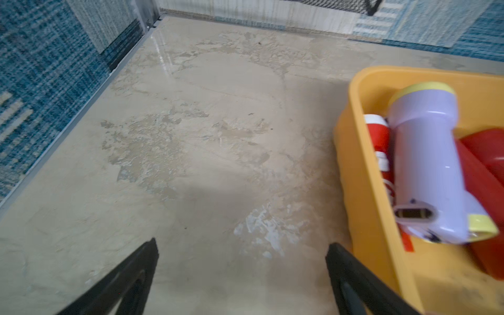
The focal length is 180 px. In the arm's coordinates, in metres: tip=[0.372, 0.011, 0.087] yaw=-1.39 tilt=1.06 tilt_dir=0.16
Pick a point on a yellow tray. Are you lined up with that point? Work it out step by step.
Yellow tray: at (436, 277)
Going straight down, the gripper lands at: (241, 263)
Gap right in the image ≈ 0.165 m
Gap up in the image ≈ -0.010 m
Image right, in the arm's axes = (cos(yaw), sin(yaw)) = (cos(-1.39), sin(-1.39)) = (0.180, -0.984)
Image up, in the arm's axes = (-sin(yaw), cos(yaw)) = (0.984, 0.180)
Move = gap right * image right + gap up * image up = 0.165 * (0.180, -0.984) + (-0.010) * (0.984, 0.180) = (0.020, -0.164) m
Target = tip + move = (0.372, 0.011) + (0.020, -0.164) = (0.392, -0.153) m
Distance to move = sqrt(0.020^2 + (-0.164)^2) = 0.165 m
Lined up (within 0.02 m)? 0.165 >= 0.02, so no
